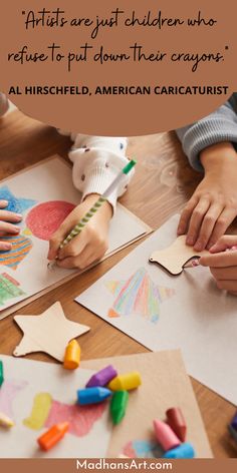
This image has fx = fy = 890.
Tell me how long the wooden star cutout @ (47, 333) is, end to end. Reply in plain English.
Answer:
Probably 9.4 centimeters.
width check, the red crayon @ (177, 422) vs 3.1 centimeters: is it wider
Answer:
no
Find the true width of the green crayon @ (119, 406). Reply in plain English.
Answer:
The green crayon @ (119, 406): about 1.7 centimeters.
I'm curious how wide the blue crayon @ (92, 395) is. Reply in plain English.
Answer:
1.7 centimeters
